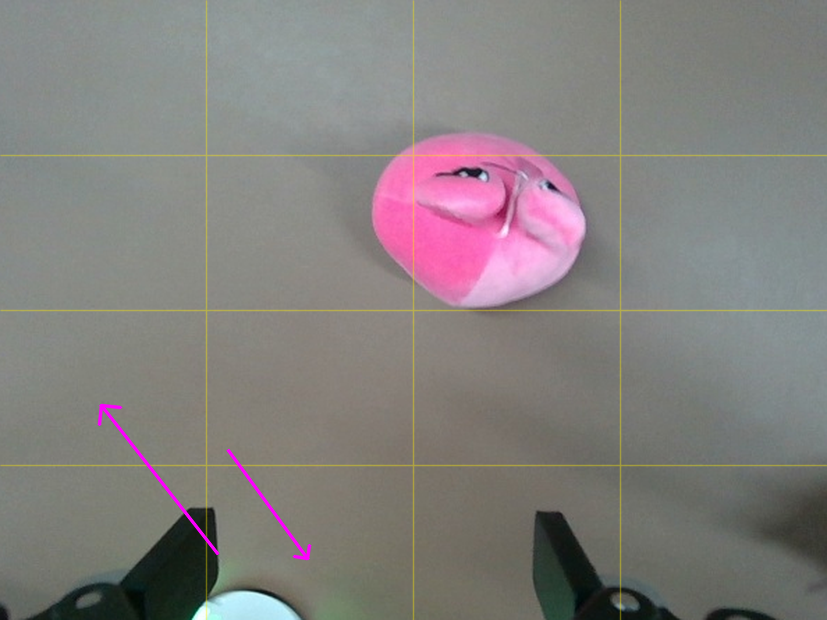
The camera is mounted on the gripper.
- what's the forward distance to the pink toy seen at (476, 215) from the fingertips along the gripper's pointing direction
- 0.247m
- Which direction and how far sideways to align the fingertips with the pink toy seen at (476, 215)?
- 0.059m right
